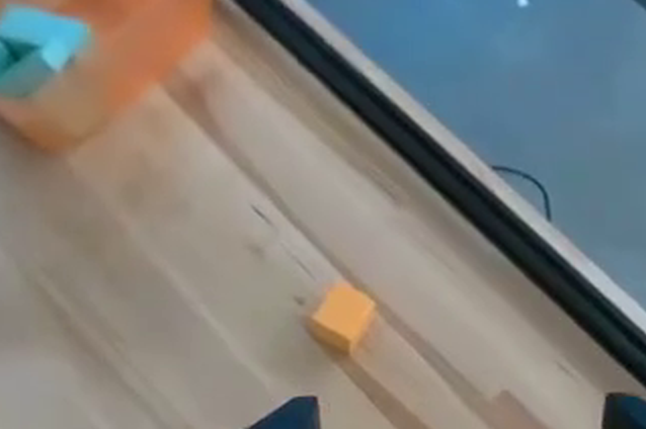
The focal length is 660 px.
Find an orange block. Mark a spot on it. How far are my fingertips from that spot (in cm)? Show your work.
Where the fingertips would meet: at (469, 422), depth ~ 10.9 cm
Orange block: at (343, 316), depth ~ 40.9 cm
Ahead = object depth - fingertip depth = 40.9 - 10.9 = 30.0 cm
Right of the fingertips ~ -5.0 cm
Down from the fingertips ~ -1.5 cm
Distance = sqrt(ahead**2 + right**2 + down**2) = sqrt(30.0**2 + (-5.0)**2 + (-1.5)**2) = 30.5 cm
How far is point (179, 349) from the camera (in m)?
0.422
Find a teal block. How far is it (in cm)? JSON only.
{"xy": [27, 27], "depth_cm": 46.8}
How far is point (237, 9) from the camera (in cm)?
53.3
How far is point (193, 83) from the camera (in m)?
0.501
